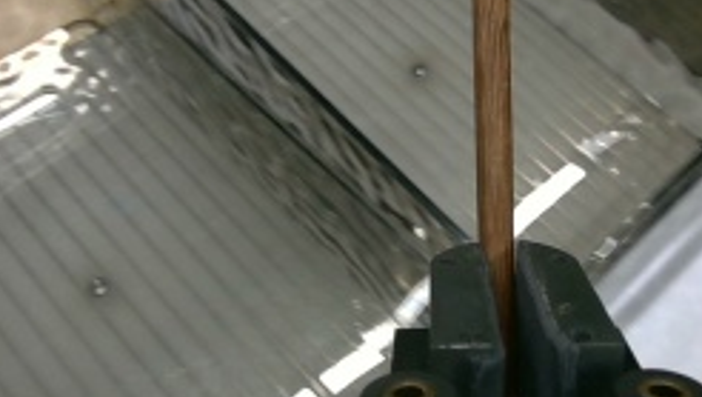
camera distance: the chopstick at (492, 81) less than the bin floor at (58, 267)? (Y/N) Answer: Y
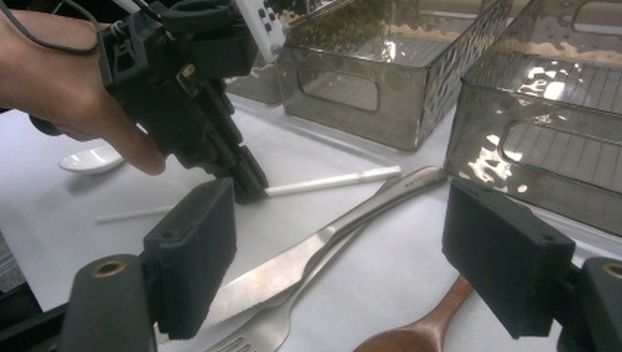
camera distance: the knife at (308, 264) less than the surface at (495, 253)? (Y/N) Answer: N
